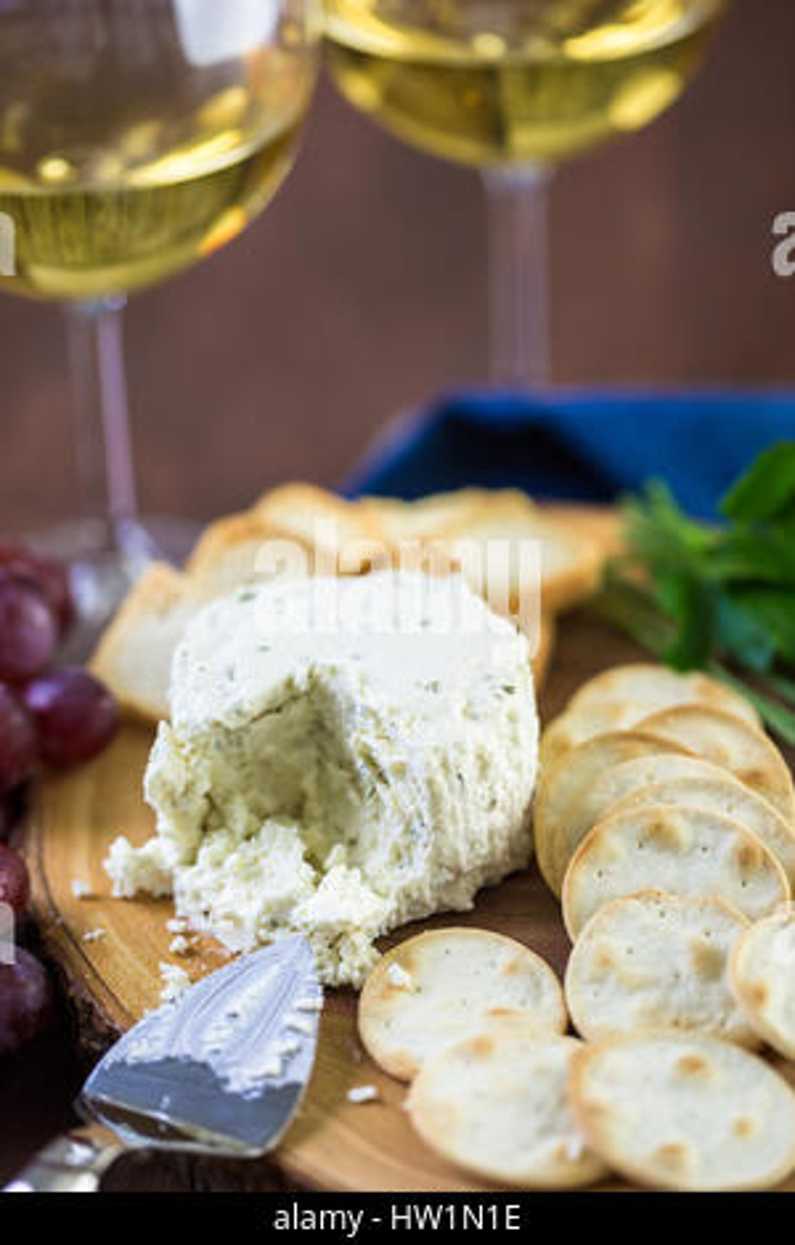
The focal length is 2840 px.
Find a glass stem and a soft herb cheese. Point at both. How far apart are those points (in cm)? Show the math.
Glass stem: at (104, 425), depth ≈ 78.2 cm
Soft herb cheese: at (340, 764), depth ≈ 60.4 cm
Offset across the image ≈ 10.9 cm
Depth offset = 78.2 − 60.4 = 17.8 cm
Distance = √(offset across the image² + depth offset²) = √(10.9² + 17.8²) = 20.9 cm
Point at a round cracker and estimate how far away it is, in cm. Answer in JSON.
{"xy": [671, 862], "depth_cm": 57.5}
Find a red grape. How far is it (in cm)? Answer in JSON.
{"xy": [72, 716], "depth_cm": 65.4}
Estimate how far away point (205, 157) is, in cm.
67.4
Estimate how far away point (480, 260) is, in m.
1.011
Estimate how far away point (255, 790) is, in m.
0.604
